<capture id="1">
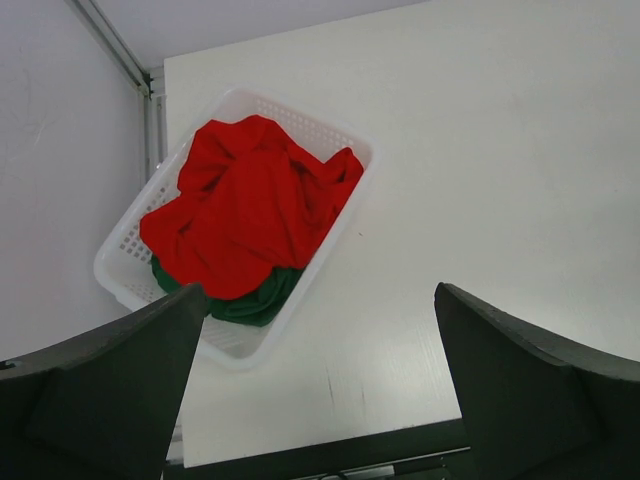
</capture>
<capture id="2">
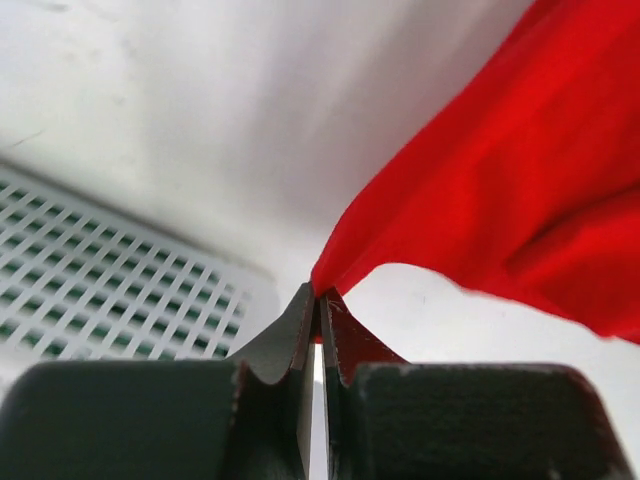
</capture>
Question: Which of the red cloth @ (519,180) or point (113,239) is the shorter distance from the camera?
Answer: The red cloth @ (519,180).

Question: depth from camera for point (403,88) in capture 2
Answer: About 0.133 metres.

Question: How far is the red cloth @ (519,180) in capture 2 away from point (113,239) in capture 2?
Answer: About 0.201 metres.

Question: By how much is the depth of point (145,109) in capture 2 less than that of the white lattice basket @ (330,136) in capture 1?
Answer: 0.376 metres.

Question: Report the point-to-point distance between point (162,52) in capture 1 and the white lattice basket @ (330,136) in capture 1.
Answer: About 0.411 metres.

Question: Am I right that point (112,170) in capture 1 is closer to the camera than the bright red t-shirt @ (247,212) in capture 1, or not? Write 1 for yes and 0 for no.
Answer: 0

